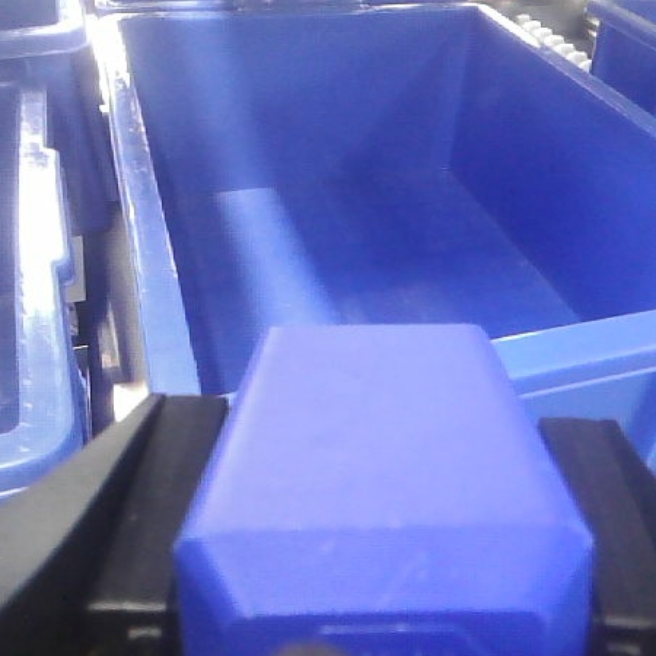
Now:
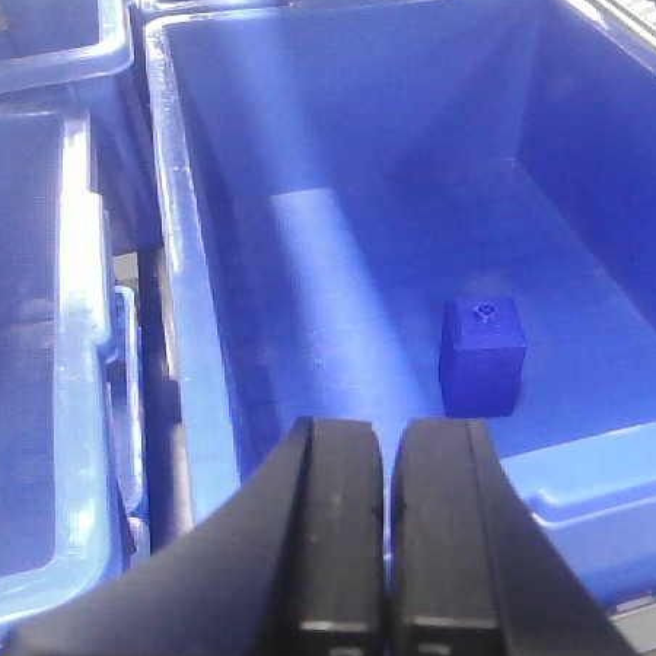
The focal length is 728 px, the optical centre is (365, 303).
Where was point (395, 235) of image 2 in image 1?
[336, 230]
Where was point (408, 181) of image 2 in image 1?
[349, 184]
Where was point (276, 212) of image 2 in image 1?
[221, 207]
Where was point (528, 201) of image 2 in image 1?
[460, 204]
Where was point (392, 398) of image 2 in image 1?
hidden
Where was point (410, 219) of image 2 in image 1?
[350, 216]
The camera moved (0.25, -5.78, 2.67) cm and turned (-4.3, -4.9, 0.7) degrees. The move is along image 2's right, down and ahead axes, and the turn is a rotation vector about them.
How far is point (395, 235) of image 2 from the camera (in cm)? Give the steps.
Same point in image 1: (336, 230)
Lens distortion: small
Corrected for the turn = (336, 230) rotated by (4.3, 4.9, -0.7) degrees = (397, 174)
Shift in y = 174 − 235 = -61 px
Pixels from centre = 174 − 303 = -129 px
Depth = (focal length × move down − pixels from centre × move ahead) ÷ shift = (728 × (-5.78) − (-129) × 2.67) ÷ (-61) = (-4207.84 − (-344.43)) ÷ (-61) = -3863.41 ÷ (-61) = 63.3 cm
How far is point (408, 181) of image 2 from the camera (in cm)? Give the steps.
Same point in image 1: (349, 184)
Lens distortion: small
Corrected for the turn = (349, 184) rotated by (4.3, 4.9, -0.7) degrees = (410, 127)
Shift in y = 127 − 181 = -54 px
Pixels from centre = 127 − 303 = -176 px
Depth = (focal length × move down − pixels from centre × move ahead) ÷ shift = (728 × (-5.78) − (-176) × 2.67) ÷ (-54) = (-4207.84 − (-469.92)) ÷ (-54) = -3737.92 ÷ (-54) = 69.2 cm
